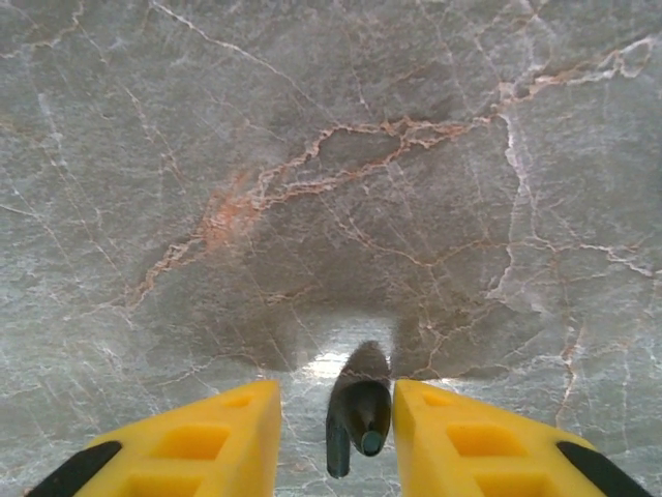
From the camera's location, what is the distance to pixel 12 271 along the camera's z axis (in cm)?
10.0

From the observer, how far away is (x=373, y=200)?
0.086 metres

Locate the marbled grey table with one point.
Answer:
(310,155)

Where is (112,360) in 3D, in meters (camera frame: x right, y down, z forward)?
(-0.059, 0.031, 0.106)

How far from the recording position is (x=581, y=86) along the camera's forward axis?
0.076 meters

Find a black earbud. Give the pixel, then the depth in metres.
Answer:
(359, 414), 0.092 metres

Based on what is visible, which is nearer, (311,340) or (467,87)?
(467,87)

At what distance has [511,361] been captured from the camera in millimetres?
96

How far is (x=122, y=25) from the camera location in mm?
79

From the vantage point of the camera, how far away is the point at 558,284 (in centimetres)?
8.9

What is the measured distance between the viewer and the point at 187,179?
0.088 meters

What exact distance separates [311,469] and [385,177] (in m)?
0.083

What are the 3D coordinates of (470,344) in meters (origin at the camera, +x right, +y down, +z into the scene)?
(0.032, 0.023, 0.095)

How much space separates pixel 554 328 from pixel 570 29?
6.2cm

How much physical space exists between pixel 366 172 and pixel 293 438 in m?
0.074

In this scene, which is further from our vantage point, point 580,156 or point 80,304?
point 80,304

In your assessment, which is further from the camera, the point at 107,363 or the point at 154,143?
the point at 107,363

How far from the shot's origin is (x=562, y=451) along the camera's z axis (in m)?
0.060

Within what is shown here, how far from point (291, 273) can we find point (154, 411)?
0.191 feet
